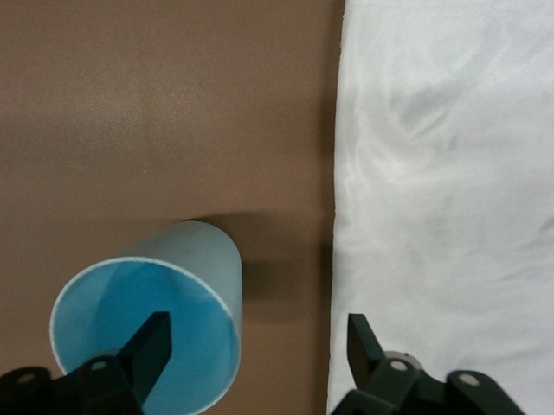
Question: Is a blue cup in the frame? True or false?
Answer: true

